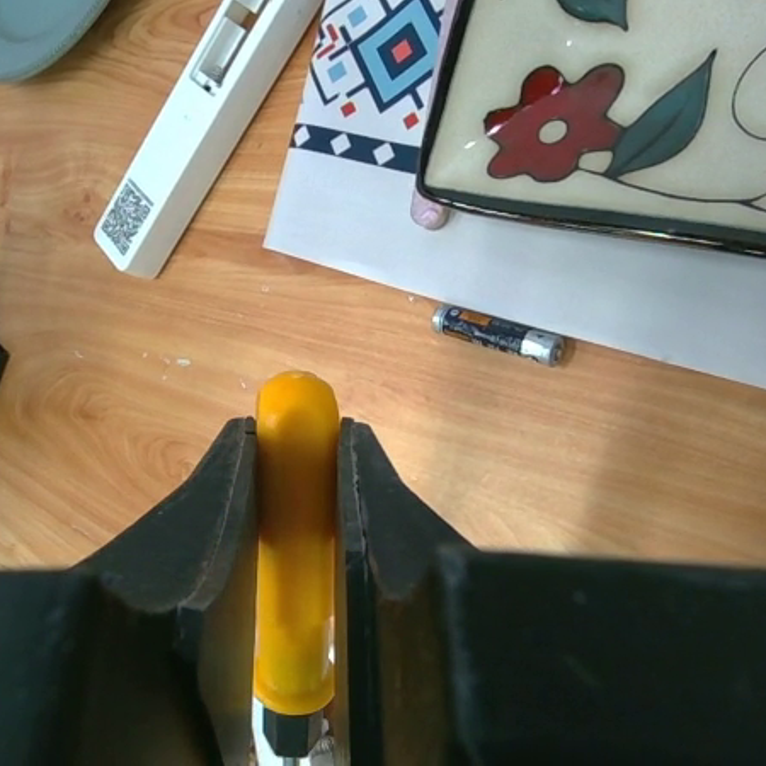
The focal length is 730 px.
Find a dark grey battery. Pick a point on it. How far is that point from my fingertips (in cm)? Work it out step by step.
Where the fingertips would meet: at (264, 442), depth ≈ 14.9 cm
Dark grey battery: at (463, 324), depth ≈ 23.6 cm
Forward = object depth − fingertip depth = 23.6 − 14.9 = 8.7 cm
Right of the fingertips ≈ 6.1 cm
Down from the fingertips ≈ -2.7 cm
Straight-line distance = √(forward² + right² + down²) = √(8.7² + 6.1² + (-2.7)²) = 11.0 cm
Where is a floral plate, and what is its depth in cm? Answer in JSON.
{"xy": [744, 101], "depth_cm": 18.7}
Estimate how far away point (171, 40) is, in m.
0.366
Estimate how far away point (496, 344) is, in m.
0.228
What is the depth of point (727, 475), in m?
0.190
